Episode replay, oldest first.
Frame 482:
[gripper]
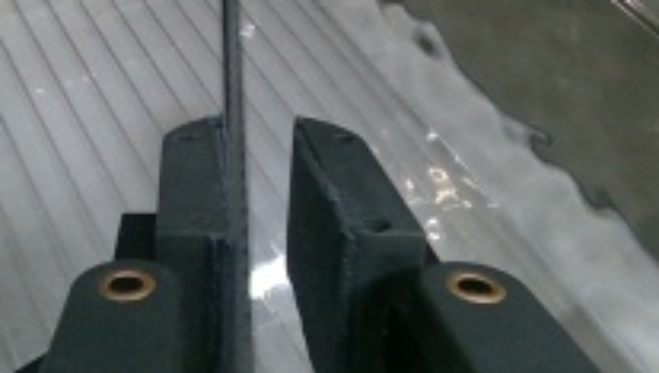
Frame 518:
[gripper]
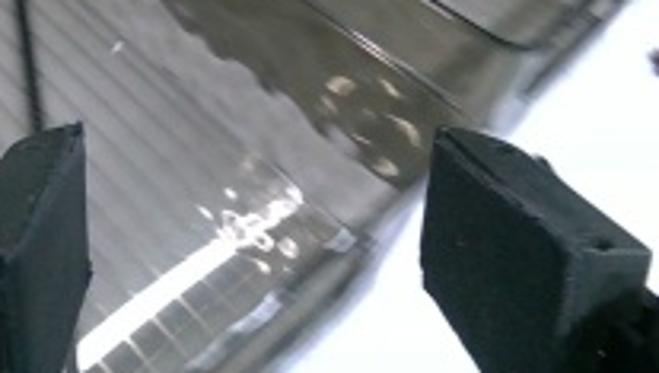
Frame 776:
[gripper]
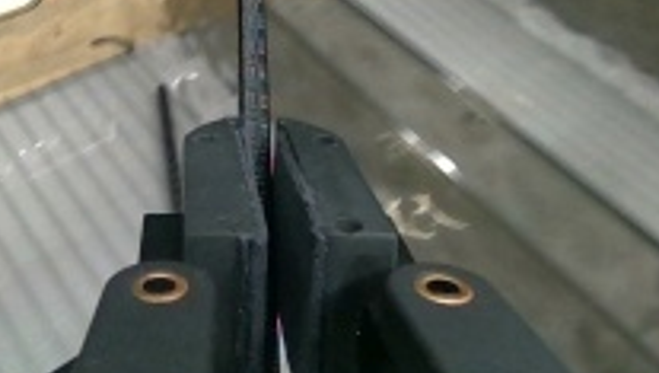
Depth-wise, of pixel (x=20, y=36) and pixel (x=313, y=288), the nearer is pixel (x=313, y=288).
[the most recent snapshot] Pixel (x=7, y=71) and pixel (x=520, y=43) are 24.0 cm apart.
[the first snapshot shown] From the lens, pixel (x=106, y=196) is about 18.9 cm away.
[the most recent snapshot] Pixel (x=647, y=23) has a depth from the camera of 32.8 cm.
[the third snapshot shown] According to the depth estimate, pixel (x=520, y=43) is 35.3 cm from the camera.
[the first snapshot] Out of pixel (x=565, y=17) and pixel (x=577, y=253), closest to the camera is pixel (x=565, y=17).
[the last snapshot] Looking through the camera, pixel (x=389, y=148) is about 19.8 cm away.
